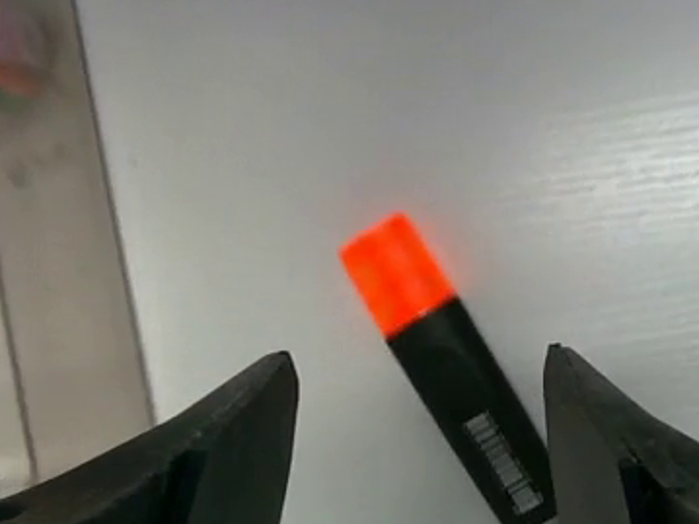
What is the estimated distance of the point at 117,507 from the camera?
0.078 m

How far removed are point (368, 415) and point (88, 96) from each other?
0.524 feet

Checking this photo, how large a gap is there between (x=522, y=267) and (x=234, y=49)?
0.129m

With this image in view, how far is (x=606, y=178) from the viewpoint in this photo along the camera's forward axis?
23.3 centimetres

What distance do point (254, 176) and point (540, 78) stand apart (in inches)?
4.10

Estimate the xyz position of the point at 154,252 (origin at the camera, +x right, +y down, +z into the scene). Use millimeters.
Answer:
(-69, -3, 289)

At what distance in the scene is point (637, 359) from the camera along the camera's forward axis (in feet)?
0.747

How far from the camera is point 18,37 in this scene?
29.1cm

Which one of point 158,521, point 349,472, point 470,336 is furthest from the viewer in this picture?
point 349,472

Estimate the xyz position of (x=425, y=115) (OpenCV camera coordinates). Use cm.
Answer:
(2.6, -4.8, 25.5)

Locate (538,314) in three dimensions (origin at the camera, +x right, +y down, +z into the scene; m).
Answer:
(0.060, 0.017, 0.239)

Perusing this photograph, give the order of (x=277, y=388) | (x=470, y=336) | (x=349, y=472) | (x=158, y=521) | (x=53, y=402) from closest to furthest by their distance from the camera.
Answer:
(x=158, y=521) → (x=277, y=388) → (x=470, y=336) → (x=349, y=472) → (x=53, y=402)

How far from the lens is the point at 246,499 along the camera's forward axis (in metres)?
0.115

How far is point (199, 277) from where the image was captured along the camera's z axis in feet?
0.925

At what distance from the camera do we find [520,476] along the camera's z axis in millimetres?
227

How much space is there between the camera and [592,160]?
235mm

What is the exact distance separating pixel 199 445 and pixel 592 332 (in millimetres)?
164

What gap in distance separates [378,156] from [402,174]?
0.010 m

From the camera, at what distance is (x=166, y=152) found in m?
0.289

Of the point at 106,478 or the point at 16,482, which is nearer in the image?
the point at 106,478

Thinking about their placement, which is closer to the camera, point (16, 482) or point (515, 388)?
point (515, 388)

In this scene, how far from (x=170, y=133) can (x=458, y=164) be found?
0.354ft

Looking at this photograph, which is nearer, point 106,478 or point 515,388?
point 106,478
